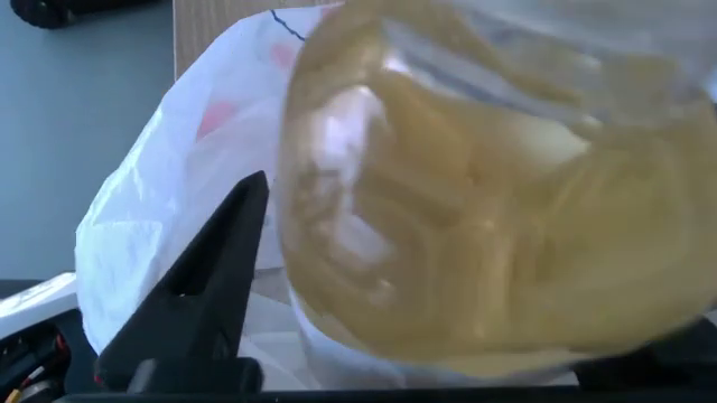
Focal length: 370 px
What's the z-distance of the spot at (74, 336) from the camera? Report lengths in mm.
roughly 578mm
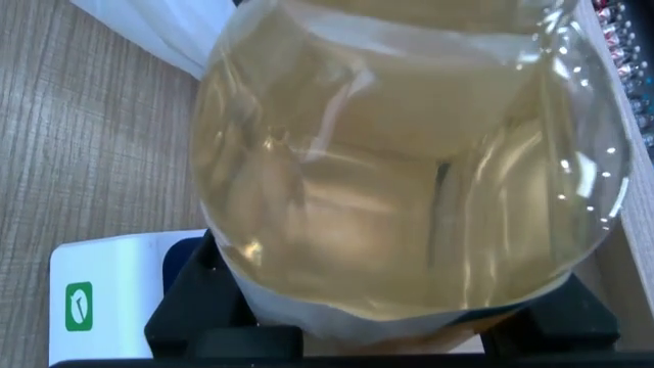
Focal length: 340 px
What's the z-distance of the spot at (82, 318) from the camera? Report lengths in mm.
roughly 129mm
